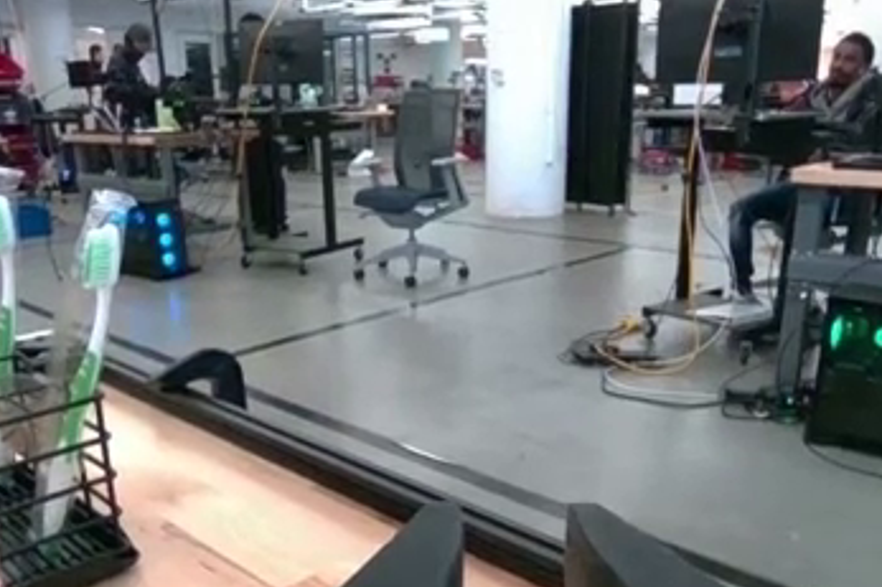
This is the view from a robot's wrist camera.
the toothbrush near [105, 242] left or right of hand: left
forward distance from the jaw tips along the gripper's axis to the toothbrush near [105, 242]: 292 mm
